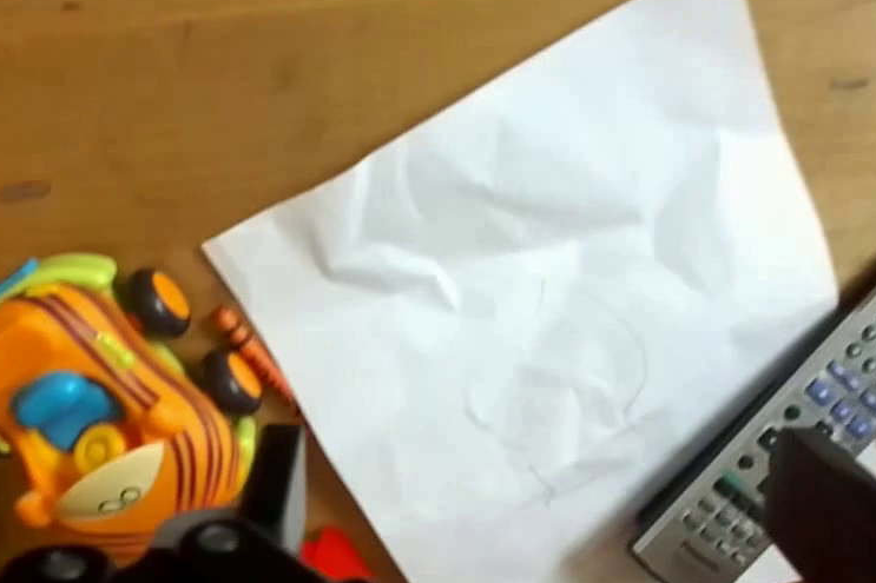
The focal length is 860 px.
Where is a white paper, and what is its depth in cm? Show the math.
Location: (550, 289)
Opposite edges: (349, 486), (817, 219)
Apparent size = sqrt((817 - 349)**2 + (486 - 219)**2) = 539 px
Real size ~ 21.7 cm
Depth = focal length * real size / apparent size = 860 * 21.7 / 539 = 34.6 cm
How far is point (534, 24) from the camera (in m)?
0.307
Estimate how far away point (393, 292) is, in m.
0.338
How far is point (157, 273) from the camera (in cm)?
32.8
